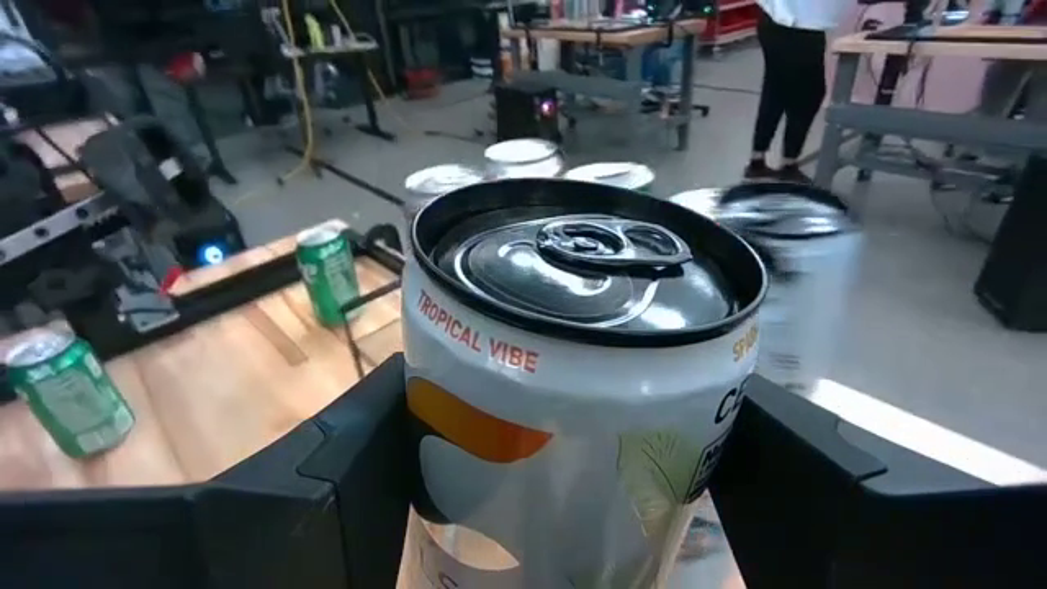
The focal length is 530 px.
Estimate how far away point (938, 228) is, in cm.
245.7
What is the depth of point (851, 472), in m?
0.06
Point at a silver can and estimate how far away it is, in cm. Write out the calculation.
Pixel: (521, 157)
Opposite edges: (485, 158), (561, 158)
Size in pixels = 561 - 485 = 76 px
True size: about 5.8 cm
Distance = focal length * true size / size in pixels = 530 * 5.8 / 76 = 40.4 cm
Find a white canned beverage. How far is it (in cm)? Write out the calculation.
Pixel: (583, 292)
Opposite edges: (406, 384), (743, 384)
Size in pixels = 743 - 406 = 337 px
True size: about 4.8 cm
Distance = focal length * true size / size in pixels = 530 * 4.8 / 337 = 7.5 cm
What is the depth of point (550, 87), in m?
3.44
